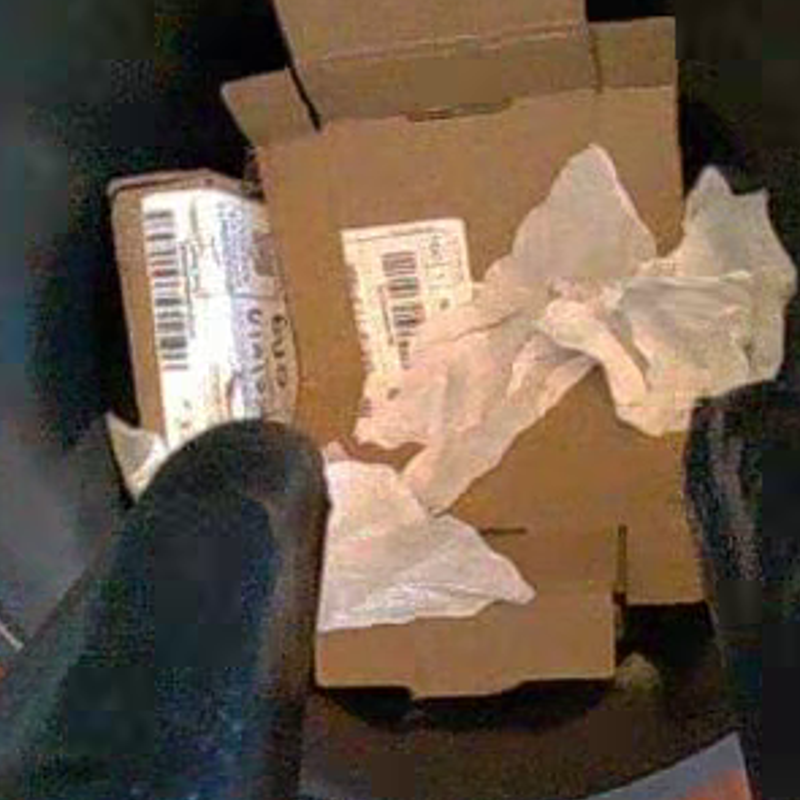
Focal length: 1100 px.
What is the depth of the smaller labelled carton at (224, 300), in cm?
38.5
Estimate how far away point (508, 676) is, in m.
0.350
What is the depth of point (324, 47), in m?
0.372
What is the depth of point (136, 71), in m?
0.351
